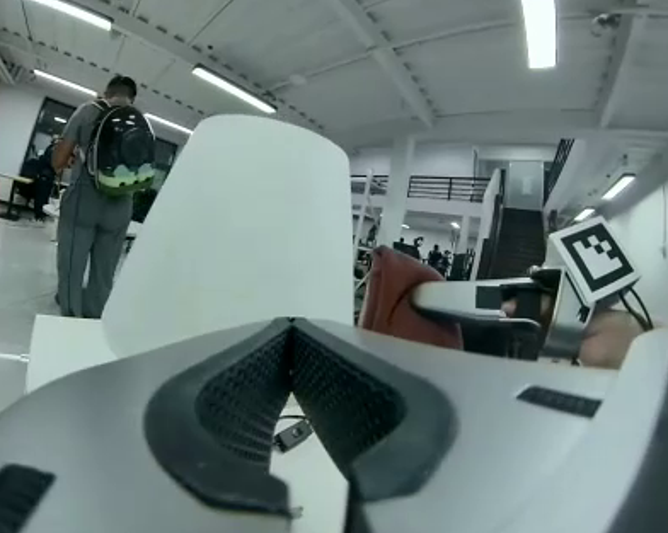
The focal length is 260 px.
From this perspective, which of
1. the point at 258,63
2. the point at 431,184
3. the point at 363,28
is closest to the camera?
the point at 363,28

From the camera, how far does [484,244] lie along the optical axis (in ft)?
14.326

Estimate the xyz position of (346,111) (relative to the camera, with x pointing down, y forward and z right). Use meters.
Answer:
(-2.175, 3.238, 0.253)

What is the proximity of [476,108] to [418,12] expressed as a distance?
155.2 centimetres

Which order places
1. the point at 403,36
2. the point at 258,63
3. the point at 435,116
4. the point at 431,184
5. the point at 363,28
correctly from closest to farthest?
the point at 363,28
the point at 403,36
the point at 258,63
the point at 435,116
the point at 431,184

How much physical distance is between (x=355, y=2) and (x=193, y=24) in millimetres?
1721

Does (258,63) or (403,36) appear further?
(258,63)

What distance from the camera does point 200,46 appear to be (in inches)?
76.85

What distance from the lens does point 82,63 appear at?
6.603ft

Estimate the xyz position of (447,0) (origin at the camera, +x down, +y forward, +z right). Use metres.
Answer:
(-1.809, 1.199, 0.951)

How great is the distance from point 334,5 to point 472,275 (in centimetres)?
434.1

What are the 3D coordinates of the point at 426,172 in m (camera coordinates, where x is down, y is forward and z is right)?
(-2.372, 6.494, 2.544)

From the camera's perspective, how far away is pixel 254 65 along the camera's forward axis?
2316 mm

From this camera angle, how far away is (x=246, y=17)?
1547 mm

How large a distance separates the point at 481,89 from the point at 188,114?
4.682m

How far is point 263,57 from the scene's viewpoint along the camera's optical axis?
84.68 inches

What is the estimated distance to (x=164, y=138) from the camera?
12.187 ft

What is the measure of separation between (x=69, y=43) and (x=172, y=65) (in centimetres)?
176.0

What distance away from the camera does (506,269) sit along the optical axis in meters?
5.073

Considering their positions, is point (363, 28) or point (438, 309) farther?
point (363, 28)

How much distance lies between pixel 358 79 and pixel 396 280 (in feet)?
9.917

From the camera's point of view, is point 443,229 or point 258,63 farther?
point 443,229

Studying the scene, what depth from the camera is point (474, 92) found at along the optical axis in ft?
7.443
